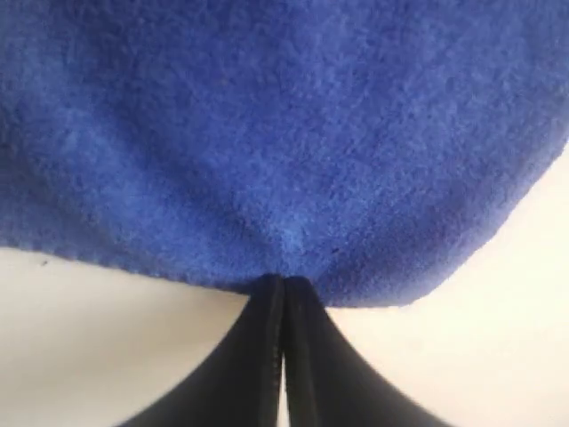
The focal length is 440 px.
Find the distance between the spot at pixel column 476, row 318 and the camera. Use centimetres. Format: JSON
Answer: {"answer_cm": 15.3}
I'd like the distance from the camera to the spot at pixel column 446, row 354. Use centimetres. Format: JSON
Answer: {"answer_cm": 16.4}
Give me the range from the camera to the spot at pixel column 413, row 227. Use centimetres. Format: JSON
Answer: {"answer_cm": 12.1}
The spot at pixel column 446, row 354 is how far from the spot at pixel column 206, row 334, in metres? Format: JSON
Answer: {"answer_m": 0.092}
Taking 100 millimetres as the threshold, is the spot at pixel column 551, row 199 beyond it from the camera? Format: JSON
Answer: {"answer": true}
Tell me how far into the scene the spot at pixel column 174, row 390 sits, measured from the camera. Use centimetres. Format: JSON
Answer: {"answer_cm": 6.7}
